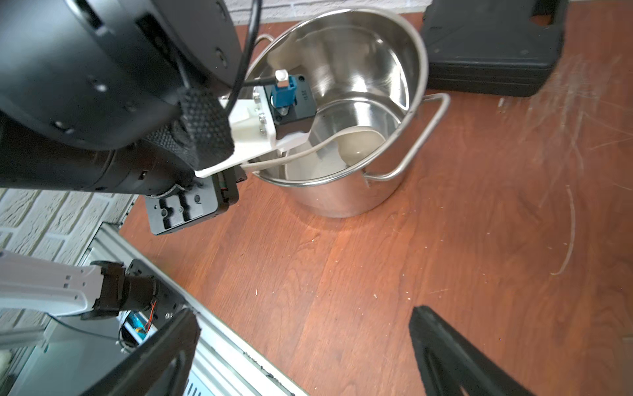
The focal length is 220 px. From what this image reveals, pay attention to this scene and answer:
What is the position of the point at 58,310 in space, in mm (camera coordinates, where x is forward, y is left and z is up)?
(325, 363, -159)

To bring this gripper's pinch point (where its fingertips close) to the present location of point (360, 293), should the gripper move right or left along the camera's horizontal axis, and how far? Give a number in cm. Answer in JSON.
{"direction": "right", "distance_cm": 8.3}

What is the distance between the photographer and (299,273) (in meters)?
0.38

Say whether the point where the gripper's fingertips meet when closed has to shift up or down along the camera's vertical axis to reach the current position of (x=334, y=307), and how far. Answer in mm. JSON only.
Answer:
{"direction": "down", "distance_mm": 113}

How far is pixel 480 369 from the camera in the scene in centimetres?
6.5

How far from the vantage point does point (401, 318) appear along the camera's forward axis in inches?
12.28

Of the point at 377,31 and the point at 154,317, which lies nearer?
the point at 377,31

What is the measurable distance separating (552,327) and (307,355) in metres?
0.31

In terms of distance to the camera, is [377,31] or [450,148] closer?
[377,31]

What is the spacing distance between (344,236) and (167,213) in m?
0.27

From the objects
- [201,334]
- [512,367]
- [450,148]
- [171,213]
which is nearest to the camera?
[171,213]

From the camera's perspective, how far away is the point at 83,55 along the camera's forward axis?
77 millimetres

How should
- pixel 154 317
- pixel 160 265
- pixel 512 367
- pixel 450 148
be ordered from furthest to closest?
1. pixel 160 265
2. pixel 154 317
3. pixel 450 148
4. pixel 512 367

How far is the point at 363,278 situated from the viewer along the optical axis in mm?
345

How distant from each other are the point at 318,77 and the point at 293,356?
1.462 feet

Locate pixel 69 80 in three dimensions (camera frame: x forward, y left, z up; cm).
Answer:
(8.1, 8.7, 3.9)

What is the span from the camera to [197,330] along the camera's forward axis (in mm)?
95

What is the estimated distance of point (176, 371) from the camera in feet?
0.26

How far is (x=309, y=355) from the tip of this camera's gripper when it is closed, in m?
0.30

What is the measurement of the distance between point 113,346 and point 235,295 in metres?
0.30

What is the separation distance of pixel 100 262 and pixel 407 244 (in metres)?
0.51

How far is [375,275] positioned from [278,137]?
264 mm

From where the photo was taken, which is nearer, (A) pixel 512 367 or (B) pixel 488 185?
(A) pixel 512 367

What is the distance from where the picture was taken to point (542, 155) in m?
0.32

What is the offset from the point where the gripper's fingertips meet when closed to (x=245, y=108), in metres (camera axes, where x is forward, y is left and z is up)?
(0.068, 0.045, 0.110)

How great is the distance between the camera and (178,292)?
0.45 metres

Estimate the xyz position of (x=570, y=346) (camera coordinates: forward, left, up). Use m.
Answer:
(0.249, -0.296, -0.158)
